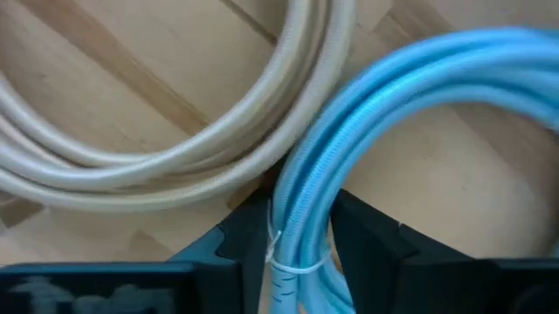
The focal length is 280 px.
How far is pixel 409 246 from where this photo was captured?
6.6 cm

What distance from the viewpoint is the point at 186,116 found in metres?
0.103

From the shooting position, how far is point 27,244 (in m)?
0.117

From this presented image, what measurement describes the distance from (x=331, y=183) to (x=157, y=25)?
0.078m

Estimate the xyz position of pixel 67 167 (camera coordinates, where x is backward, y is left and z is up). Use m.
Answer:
(-0.091, 0.068, -0.004)

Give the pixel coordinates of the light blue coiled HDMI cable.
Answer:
(410, 96)

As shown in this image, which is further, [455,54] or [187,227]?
[187,227]

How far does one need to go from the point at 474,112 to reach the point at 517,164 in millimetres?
27

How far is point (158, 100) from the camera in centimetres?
10.1

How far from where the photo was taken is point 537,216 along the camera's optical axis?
0.360 ft

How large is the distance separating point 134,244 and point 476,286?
0.384 feet

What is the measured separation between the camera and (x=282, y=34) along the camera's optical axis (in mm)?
83

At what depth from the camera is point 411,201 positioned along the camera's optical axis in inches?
4.30

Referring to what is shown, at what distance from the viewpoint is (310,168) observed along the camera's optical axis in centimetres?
9.0

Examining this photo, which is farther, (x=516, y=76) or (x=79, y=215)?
(x=79, y=215)

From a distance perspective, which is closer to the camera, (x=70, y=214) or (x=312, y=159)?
(x=312, y=159)

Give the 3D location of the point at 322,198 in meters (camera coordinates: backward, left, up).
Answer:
(-0.092, -0.014, -0.014)

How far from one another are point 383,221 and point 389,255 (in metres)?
0.014

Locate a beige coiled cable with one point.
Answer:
(157, 165)
